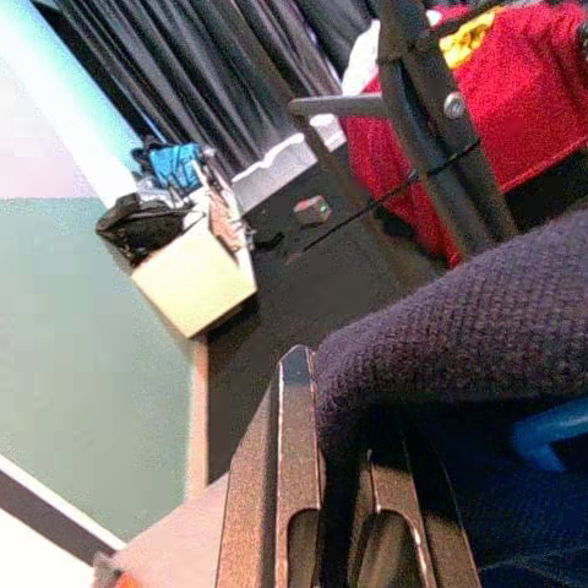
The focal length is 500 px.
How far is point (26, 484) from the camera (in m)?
0.936
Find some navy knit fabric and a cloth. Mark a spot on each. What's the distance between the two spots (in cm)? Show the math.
Navy knit fabric: at (567, 311), depth ≈ 5.5 cm
Cloth: at (532, 37), depth ≈ 124.4 cm
Gap across the image ≈ 86.8 cm
Depth gap = 124.4 - 5.5 = 118.9 cm
Total distance = sqrt(gap across the image^2 + depth gap^2) = sqrt(86.8^2 + 118.9^2) = 147.2 cm
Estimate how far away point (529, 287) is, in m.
0.057
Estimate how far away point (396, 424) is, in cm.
7.2
